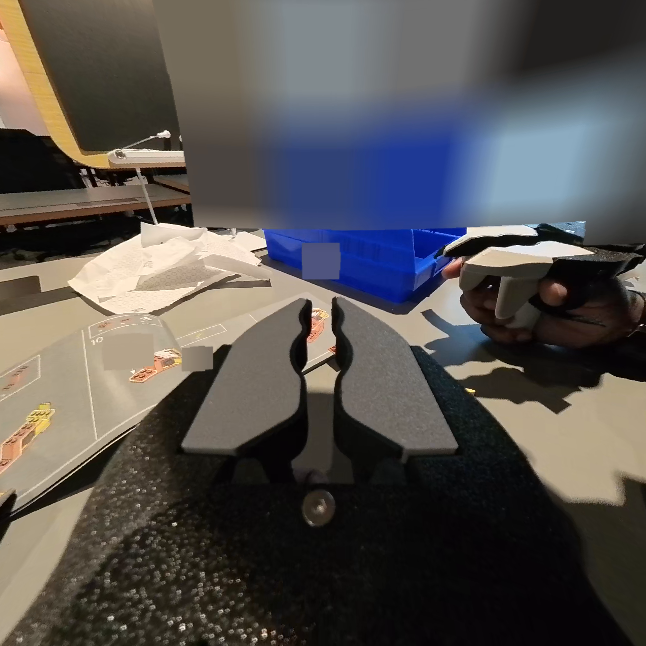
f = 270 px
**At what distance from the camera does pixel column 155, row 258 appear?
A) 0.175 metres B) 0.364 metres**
B

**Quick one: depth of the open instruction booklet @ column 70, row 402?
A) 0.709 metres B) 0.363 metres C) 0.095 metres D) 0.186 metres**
D

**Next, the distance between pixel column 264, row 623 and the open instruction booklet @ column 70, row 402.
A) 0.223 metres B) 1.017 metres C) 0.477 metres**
A

